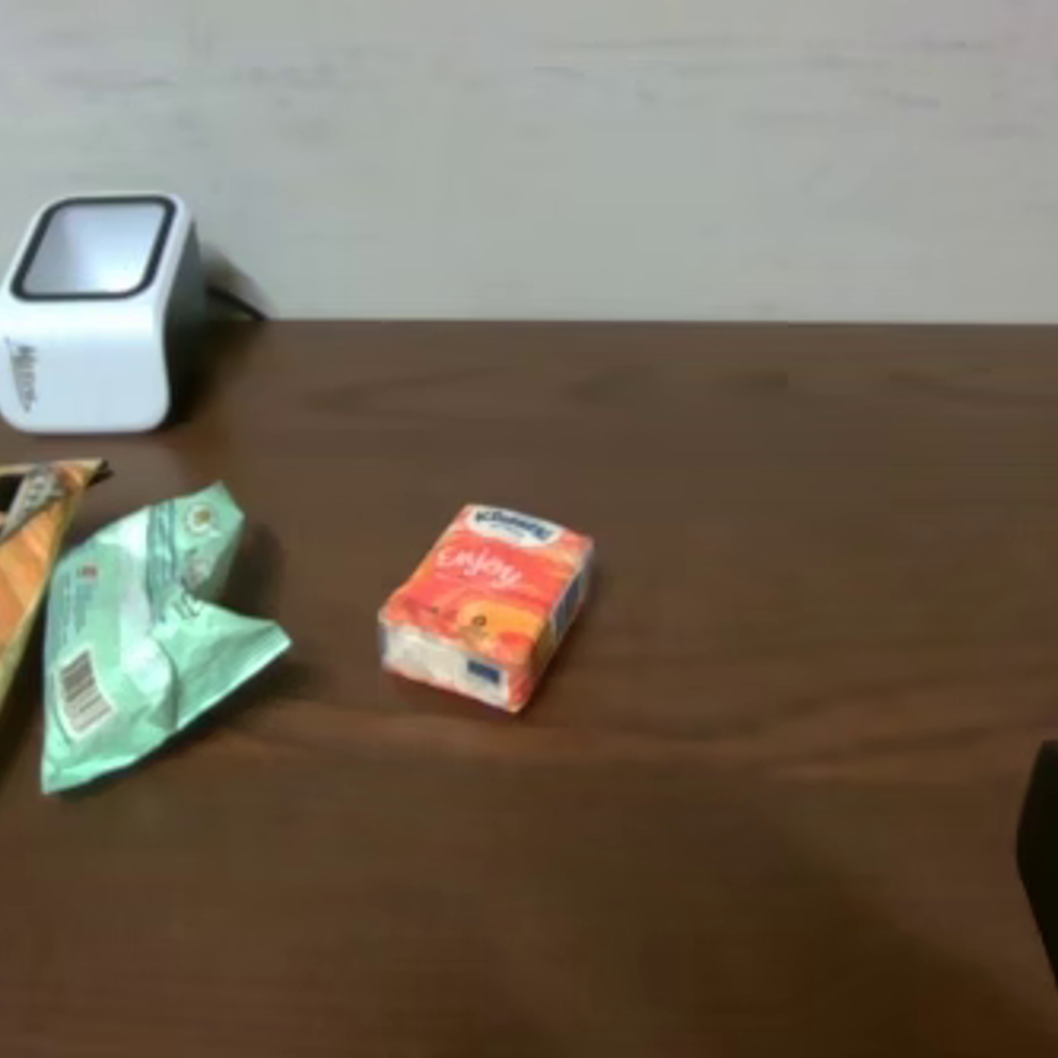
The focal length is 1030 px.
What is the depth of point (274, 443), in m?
0.49
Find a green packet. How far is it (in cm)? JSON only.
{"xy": [154, 649], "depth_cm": 31.1}
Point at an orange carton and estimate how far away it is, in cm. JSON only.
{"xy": [478, 614], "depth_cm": 33.0}
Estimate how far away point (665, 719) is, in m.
0.33
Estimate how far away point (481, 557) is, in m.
0.35
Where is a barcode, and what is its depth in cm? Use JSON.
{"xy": [84, 706], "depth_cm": 30.9}
